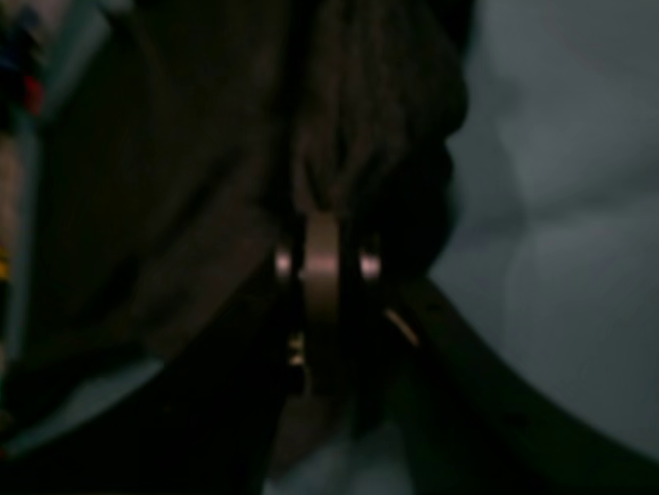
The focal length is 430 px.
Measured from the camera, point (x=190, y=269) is 21.6 centimetres away.
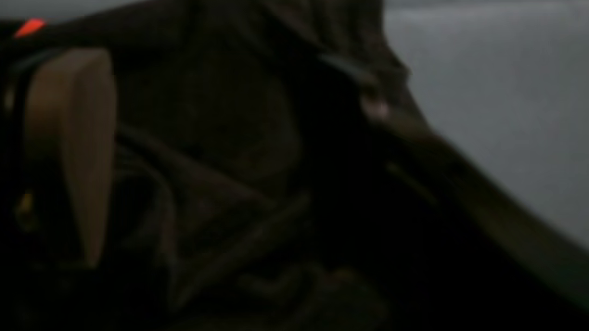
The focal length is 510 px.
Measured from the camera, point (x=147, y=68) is 20.7 centimetres away.
